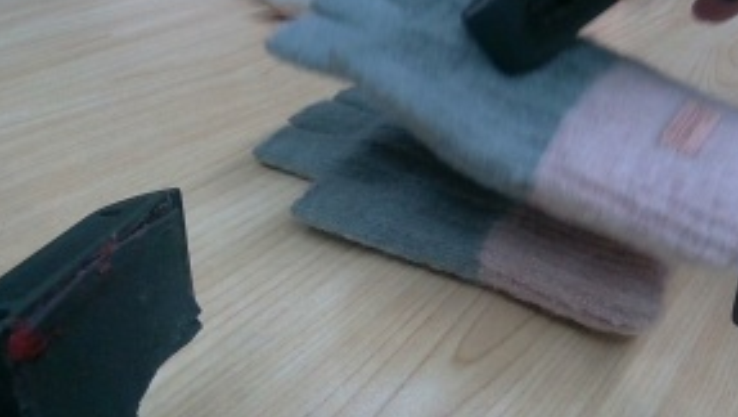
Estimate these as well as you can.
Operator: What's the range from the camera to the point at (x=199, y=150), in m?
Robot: about 0.235 metres
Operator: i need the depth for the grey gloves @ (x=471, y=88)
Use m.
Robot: about 0.159 metres
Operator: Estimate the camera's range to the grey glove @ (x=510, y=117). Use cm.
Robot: about 15.3 centimetres
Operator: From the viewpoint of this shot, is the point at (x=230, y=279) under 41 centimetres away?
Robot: yes
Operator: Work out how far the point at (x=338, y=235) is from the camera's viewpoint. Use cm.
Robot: about 19.2 centimetres
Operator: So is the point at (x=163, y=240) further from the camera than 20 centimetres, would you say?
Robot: no
